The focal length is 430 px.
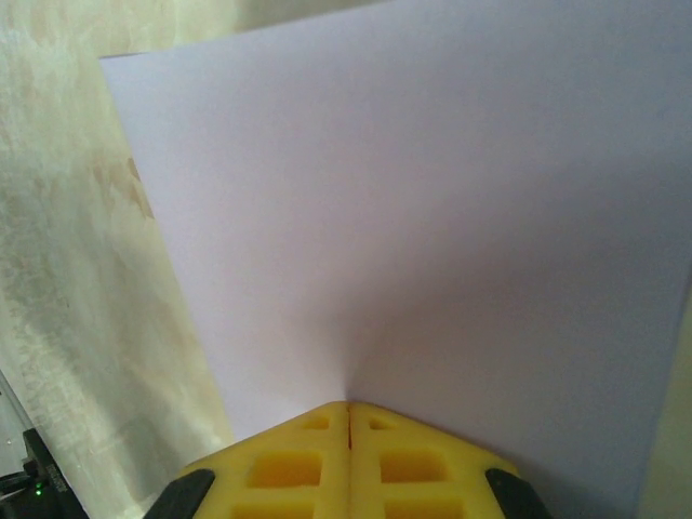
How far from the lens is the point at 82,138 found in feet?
0.570

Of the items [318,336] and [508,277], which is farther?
[318,336]

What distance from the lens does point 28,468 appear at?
0.418 meters

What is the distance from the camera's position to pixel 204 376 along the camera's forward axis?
0.141m

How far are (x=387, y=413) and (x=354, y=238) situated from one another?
0.115ft

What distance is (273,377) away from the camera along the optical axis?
0.111 meters

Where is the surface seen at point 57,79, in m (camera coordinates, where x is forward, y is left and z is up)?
(0.179, 0.123, 0.079)

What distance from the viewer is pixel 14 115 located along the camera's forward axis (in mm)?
239

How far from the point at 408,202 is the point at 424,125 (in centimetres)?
1.3

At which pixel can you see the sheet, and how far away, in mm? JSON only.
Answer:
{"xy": [434, 217], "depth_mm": 69}

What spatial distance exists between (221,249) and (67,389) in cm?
25.5

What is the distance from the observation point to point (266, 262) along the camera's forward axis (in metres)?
0.102

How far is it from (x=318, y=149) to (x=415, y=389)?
0.049 m

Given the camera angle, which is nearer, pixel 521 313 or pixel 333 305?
pixel 521 313

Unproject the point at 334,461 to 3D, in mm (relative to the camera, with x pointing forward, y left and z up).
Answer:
(66, 2, -31)

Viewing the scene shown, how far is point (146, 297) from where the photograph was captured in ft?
0.529

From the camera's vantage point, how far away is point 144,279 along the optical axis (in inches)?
6.27
